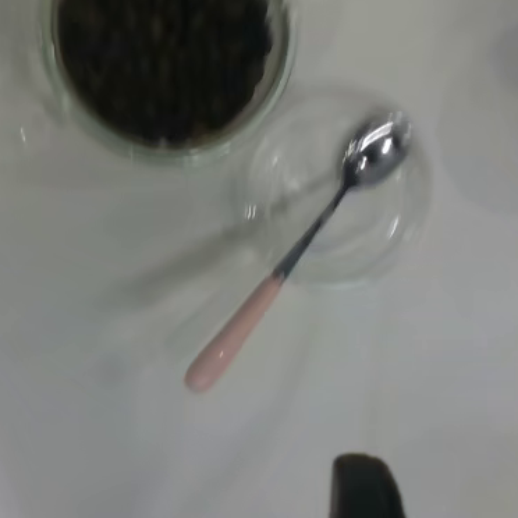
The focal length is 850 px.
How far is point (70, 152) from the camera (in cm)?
37.5
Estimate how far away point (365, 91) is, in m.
0.388
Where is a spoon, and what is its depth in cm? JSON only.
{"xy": [376, 151], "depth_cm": 39.4}
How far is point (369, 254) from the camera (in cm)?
41.1
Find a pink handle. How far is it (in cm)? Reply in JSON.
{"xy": [222, 350], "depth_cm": 41.4}
